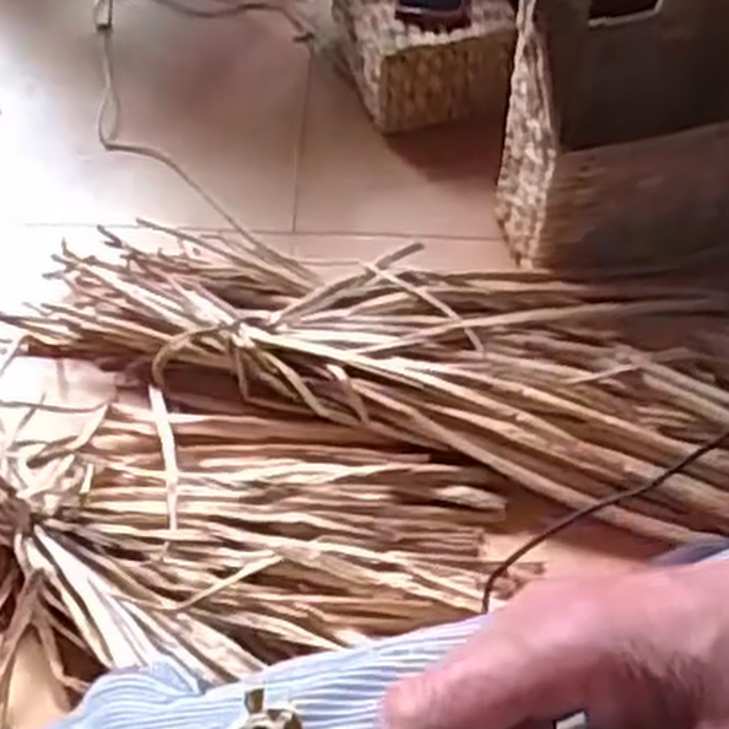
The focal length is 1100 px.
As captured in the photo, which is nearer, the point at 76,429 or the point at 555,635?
the point at 555,635

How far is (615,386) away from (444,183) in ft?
1.110

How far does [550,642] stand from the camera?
0.940 feet

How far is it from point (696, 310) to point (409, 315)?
0.925 feet

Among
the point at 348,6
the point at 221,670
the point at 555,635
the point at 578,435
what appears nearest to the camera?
the point at 555,635

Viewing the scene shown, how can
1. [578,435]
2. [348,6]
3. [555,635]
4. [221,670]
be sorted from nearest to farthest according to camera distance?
[555,635] < [221,670] < [578,435] < [348,6]

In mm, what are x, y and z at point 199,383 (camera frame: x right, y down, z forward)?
(-155, 18, 1039)

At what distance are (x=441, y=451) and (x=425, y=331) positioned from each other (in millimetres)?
122

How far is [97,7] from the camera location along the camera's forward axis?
1418 millimetres

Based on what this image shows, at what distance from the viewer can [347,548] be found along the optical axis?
91.5cm

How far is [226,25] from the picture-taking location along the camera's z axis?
140.3 centimetres

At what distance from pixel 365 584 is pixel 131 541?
0.195m

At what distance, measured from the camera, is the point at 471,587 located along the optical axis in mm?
909

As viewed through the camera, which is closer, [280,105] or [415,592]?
[415,592]

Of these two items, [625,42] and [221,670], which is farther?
[625,42]

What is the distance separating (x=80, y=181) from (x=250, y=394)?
1.185 feet

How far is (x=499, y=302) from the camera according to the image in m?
1.048

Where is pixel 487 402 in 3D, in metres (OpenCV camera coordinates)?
(0.110, 0.034, 0.975)

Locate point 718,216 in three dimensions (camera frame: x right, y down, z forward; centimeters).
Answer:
(35.8, -15.0, 109.6)

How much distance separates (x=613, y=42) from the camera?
1053 mm

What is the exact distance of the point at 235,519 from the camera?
3.048 feet

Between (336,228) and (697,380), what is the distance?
0.418 m

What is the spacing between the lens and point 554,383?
98.8 centimetres
